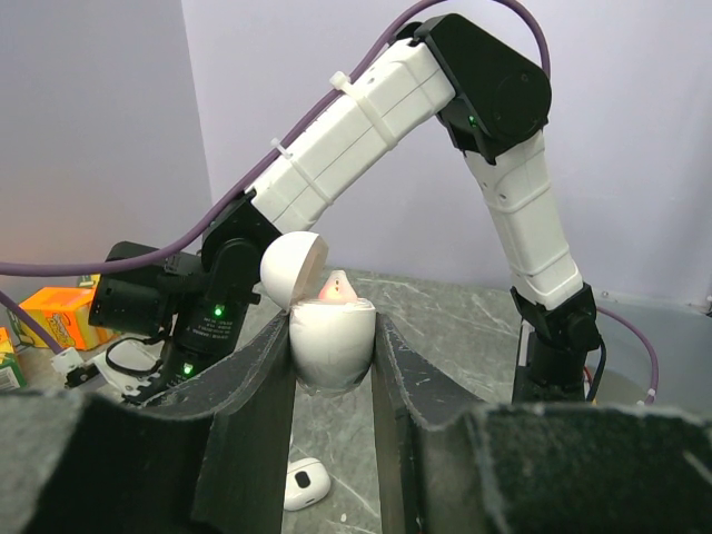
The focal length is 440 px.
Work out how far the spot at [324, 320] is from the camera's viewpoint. 0.112 meters
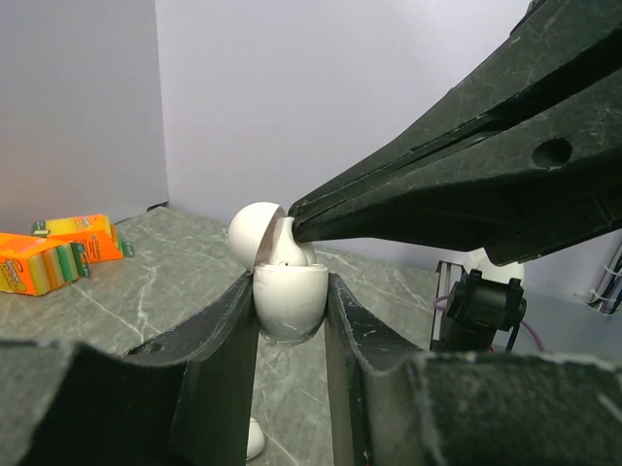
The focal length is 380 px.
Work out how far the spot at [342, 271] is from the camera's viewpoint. 0.765 meters
